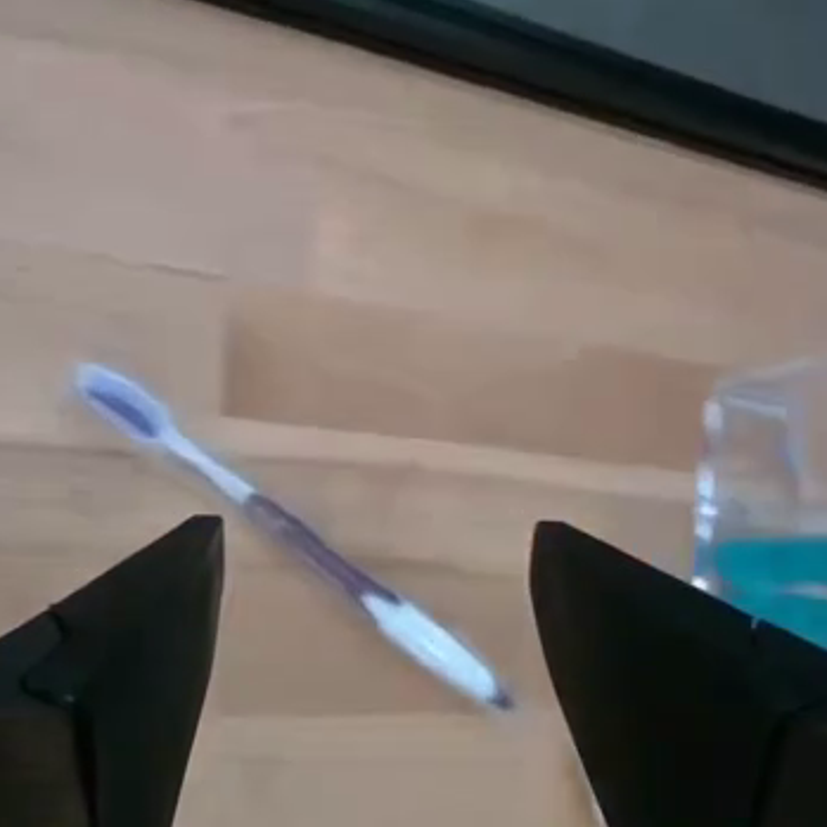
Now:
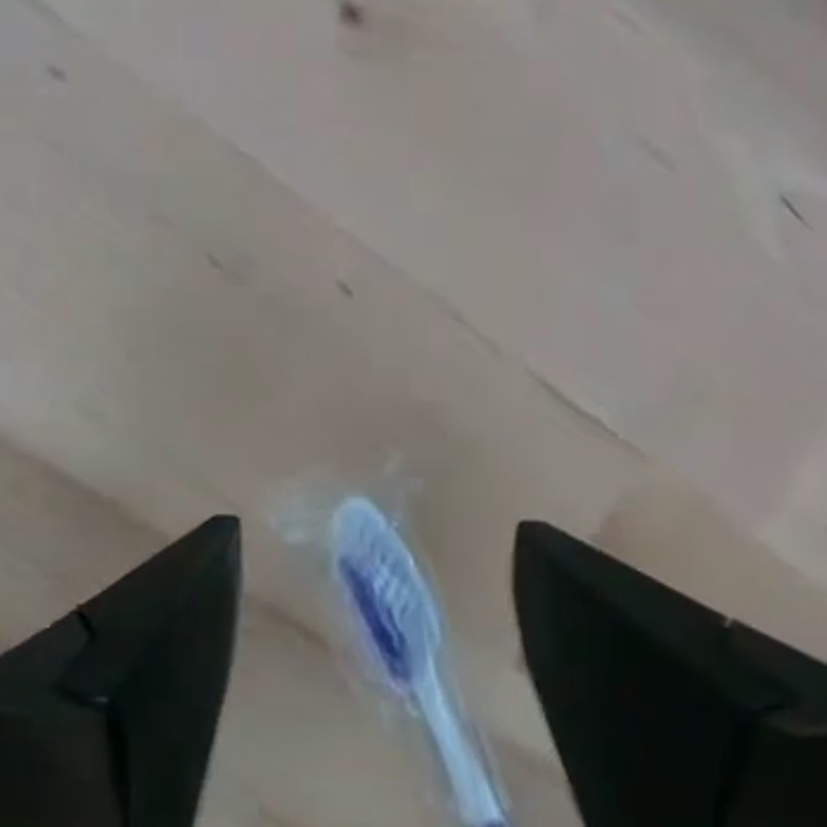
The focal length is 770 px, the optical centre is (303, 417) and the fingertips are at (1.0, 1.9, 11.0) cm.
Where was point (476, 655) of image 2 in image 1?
[193, 413]
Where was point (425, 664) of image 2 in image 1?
[167, 429]
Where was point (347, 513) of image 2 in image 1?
[83, 373]
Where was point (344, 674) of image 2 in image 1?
[121, 446]
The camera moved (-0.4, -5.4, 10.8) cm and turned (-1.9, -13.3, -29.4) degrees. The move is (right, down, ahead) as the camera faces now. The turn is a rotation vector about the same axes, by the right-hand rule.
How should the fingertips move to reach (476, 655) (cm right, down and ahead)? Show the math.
Match in image 1: (193, 413)
Lens distortion: small
Without the rotation = (193, 413) rotated by (1.9, 13.3, 29.4) degrees = (387, 380)
Parallax in y = 380 - 655 = -275 px
Pixels from centre = 380 - 417 = -37 px
Depth = (focal length * move down - pixels from centre * move ahead) / parallax = (770 * (-5.4) - (-37) * 10.8) / (-275) = (-4158 - (-399.6)) / (-275) = -3758.4 / (-275) = 13.7 cm
Right of the camera = (x - centre x) * depth / focal length = (476 - 303) * 13.7 / 770 = 3.1 cm
Down from the camera = (y - centre y) * depth / focal length = (655 - 417) * 13.7 / 770 = 4.2 cm
Offset = (right, down, depth) - fingertips = (3.1, 4.2, 13.7) - (1.0, 1.9, 11.0) = (2.1, 2.3, 2.7) cm
Would the fingertips close on that exact spot? no
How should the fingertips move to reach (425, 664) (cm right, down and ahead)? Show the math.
Match in image 1: (167, 429)
Lens distortion: small
Without the rotation = (167, 429) rotated by (1.9, 13.3, 29.4) degrees = (357, 382)
Parallax in y = 382 - 664 = -282 px
Pixels from centre = 382 - 417 = -35 px
Depth = (focal length * move down - pixels from centre * move ahead) / parallax = (770 * (-5.4) - (-35) * 10.8) / (-282) = (-4158 - (-378)) / (-282) = -3780 / (-282) = 13.4 cm
Right of the camera = (x - centre x) * depth / focal length = (425 - 303) * 13.4 / 770 = 2.1 cm
Down from the camera = (y - centre y) * depth / focal length = (664 - 417) * 13.4 / 770 = 4.3 cm
Offset = (right, down, depth) - fingertips = (2.1, 4.3, 13.4) - (1.0, 1.9, 11.0) = (1.1, 2.4, 2.4) cm
Would the fingertips close on that exact spot? no
